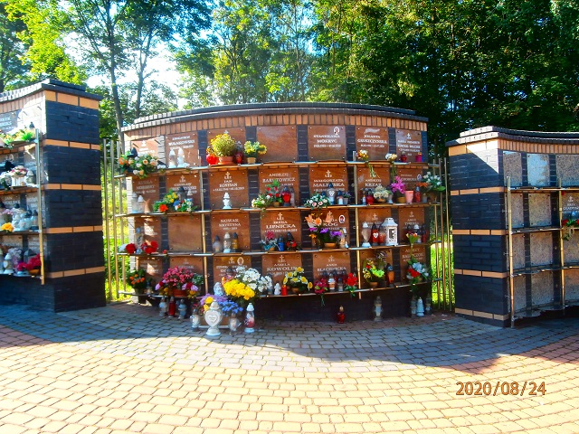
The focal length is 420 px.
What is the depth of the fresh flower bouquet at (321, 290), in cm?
497.9
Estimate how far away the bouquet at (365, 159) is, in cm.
518.6
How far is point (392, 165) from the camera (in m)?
5.27
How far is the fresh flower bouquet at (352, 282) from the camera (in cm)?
512.9
